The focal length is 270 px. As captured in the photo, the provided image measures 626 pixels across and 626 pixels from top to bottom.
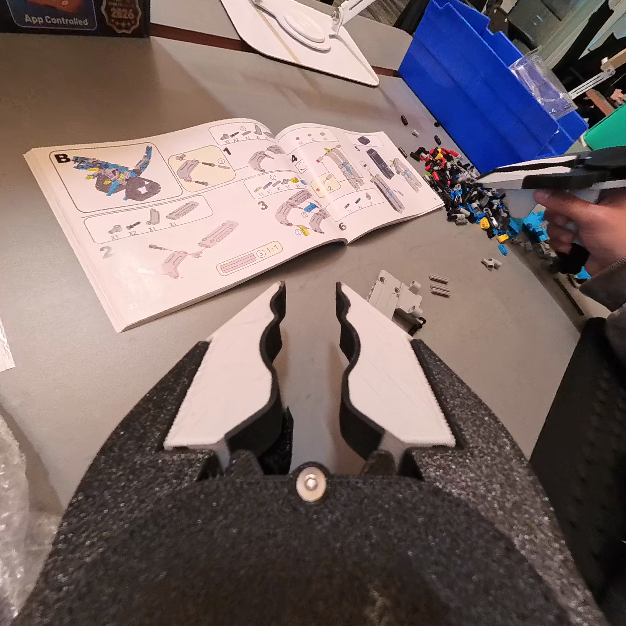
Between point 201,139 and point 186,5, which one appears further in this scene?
point 186,5

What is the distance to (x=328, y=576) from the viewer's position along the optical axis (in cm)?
4.1

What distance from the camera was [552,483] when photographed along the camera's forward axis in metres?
0.20

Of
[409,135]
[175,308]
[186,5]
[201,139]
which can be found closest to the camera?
[175,308]

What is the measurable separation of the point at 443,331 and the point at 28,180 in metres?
0.31

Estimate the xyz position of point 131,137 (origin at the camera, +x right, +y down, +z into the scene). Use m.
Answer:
(-0.132, -0.128, 0.193)

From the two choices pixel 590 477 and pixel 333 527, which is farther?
pixel 590 477

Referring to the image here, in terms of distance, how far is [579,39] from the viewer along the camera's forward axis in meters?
2.04

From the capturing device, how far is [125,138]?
0.19 m

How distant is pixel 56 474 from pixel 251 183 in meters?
0.20

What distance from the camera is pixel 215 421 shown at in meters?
0.07

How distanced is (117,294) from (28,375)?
0.05 meters

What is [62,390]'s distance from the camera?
4.89 inches

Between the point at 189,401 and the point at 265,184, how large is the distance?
0.18 metres

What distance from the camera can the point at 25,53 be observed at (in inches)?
7.27

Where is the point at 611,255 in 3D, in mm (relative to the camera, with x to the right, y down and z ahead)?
(344, -67, 306)

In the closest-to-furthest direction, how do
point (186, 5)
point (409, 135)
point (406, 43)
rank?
point (186, 5), point (409, 135), point (406, 43)

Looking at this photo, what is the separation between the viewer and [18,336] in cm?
12.5

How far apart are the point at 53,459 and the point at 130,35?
32.9 centimetres

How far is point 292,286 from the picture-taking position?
0.654 ft

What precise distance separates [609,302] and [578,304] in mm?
65

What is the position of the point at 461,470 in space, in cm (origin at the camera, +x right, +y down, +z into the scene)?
(3.2, 3.4, 5.8)

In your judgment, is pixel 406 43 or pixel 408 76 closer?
pixel 408 76
